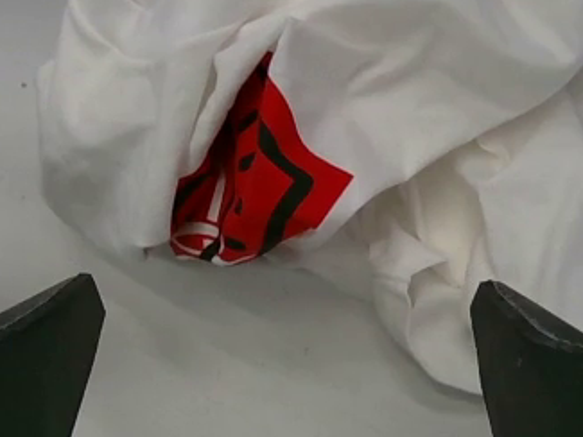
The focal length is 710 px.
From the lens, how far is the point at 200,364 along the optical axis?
13.95 inches

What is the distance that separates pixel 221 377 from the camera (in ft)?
1.132

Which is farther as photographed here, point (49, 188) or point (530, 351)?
point (49, 188)

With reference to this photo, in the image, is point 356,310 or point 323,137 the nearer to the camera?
point 323,137

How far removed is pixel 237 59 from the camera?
26.3 centimetres

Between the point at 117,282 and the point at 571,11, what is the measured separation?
0.274 m

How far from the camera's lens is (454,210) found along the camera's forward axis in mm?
319

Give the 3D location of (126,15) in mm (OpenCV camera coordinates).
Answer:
(-75, -92, 321)

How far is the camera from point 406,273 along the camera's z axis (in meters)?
0.307

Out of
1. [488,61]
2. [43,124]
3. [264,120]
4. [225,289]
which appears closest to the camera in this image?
[264,120]

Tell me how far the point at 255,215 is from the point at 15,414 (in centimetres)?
15.9

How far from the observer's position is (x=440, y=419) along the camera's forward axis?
0.285 metres

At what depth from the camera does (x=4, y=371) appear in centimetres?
10.7

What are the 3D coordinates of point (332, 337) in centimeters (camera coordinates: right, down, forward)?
(1.9, 5.5, 32.4)

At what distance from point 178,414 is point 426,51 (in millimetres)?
209

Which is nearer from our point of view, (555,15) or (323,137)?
(323,137)

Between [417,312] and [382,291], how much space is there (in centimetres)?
1.8

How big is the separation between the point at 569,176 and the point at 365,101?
0.097m

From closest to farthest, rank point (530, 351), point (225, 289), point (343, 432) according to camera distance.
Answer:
1. point (530, 351)
2. point (343, 432)
3. point (225, 289)

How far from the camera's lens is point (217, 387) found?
1.128 feet

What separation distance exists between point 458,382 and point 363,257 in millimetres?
72

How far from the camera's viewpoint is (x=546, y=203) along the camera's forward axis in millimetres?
299

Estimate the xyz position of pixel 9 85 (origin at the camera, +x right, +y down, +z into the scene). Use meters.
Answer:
(-0.215, -0.102, 0.543)
